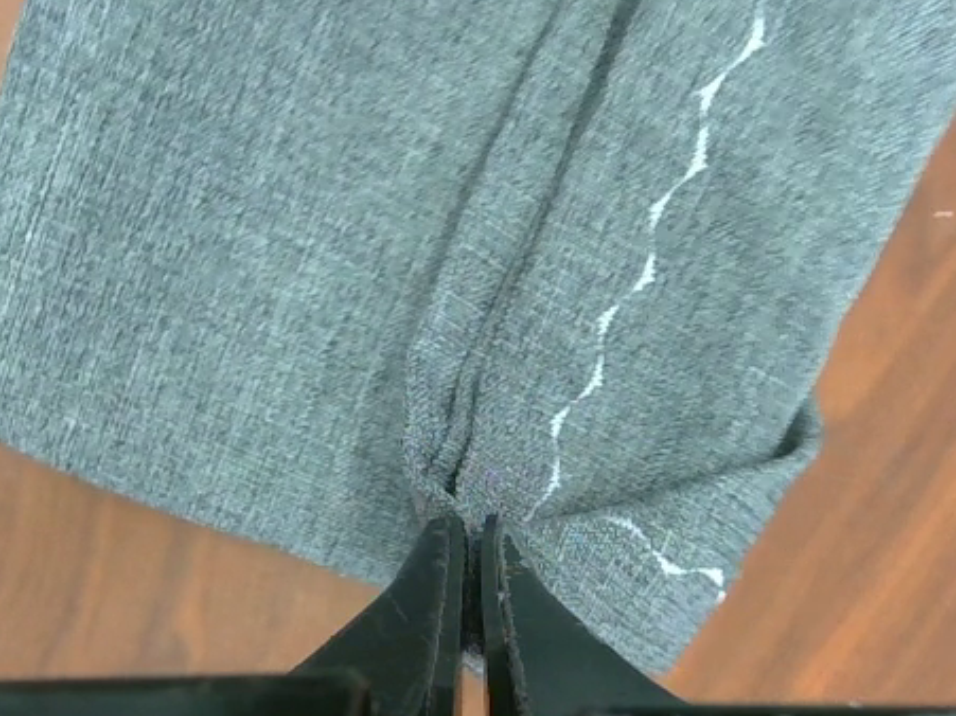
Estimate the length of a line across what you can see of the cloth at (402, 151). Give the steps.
True size ≈ 16.5 cm
Opposite edges: (18, 30), (854, 295)
Apparent size = √((854 - 18)² + (295 - 30)²) = 877 px
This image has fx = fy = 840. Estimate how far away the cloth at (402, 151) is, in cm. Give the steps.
Distance from the camera = focal length × true size / apparent size = 840 × 16.5 / 877 = 15.8 cm
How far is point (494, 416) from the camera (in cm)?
16.4
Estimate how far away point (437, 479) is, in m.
0.165
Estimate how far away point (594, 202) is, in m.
0.162
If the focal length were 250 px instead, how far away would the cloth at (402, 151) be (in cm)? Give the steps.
Distance from the camera = focal length × true size / apparent size = 250 × 16.5 / 877 = 4.7 cm
